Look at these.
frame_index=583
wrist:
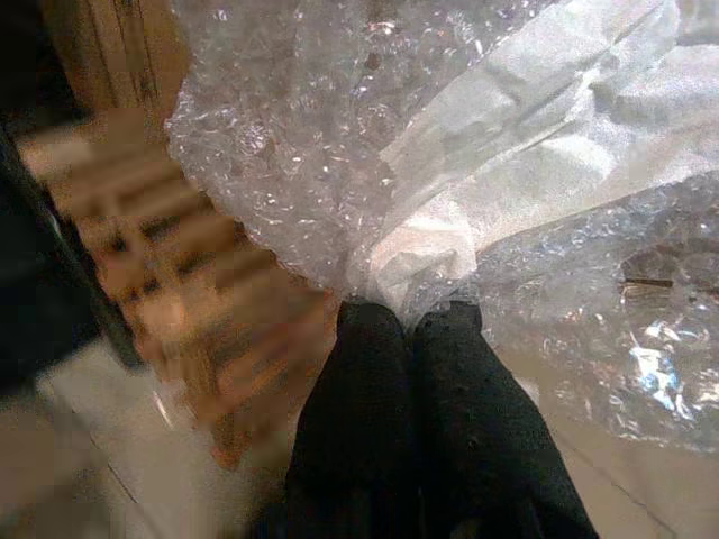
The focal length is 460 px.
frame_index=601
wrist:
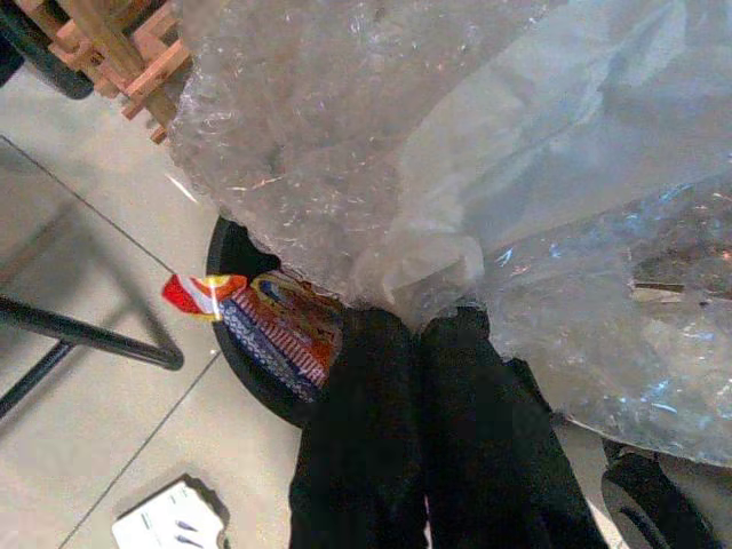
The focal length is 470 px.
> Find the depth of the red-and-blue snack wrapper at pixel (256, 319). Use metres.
0.346
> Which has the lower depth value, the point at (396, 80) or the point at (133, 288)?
point at (396, 80)
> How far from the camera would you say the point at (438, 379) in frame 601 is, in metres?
0.067
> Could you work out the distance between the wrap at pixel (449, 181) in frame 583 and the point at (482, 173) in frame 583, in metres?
0.007
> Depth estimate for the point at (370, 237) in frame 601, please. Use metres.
0.092
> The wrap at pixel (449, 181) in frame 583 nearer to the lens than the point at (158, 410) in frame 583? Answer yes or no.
Yes
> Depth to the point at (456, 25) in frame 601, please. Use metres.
0.096
